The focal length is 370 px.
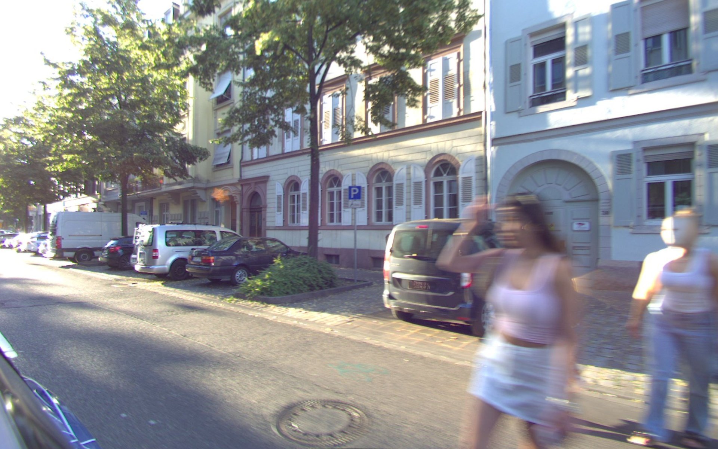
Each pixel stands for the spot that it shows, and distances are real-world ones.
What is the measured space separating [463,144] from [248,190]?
12.3 meters

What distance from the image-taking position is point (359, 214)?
15.2m

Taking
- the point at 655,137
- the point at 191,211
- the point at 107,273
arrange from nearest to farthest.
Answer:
the point at 655,137, the point at 107,273, the point at 191,211

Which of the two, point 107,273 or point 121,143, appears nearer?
point 107,273

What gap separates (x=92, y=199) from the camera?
128 feet

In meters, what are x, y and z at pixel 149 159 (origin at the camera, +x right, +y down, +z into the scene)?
(-8.86, -2.69, 16.22)

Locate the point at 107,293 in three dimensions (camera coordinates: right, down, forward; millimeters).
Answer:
(-6505, 1817, 9890)

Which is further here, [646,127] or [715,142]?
[646,127]

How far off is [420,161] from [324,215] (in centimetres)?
531

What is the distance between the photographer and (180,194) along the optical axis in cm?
2576

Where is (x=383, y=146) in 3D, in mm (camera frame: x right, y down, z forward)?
(1176, -2918, 14537)

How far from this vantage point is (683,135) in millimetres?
8826

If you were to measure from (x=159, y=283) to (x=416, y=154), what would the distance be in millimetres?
9708

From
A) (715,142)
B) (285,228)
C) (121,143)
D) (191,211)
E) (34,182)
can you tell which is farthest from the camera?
(34,182)

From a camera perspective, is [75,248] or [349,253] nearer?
[349,253]

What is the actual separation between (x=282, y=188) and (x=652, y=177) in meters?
14.4

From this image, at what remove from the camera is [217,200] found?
23.2 metres

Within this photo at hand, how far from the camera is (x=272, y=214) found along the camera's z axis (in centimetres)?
1904

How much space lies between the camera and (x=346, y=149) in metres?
15.8

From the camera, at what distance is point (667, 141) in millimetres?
9009

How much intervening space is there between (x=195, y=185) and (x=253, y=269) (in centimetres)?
1381

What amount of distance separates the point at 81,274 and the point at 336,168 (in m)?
11.3

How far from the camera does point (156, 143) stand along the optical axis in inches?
695
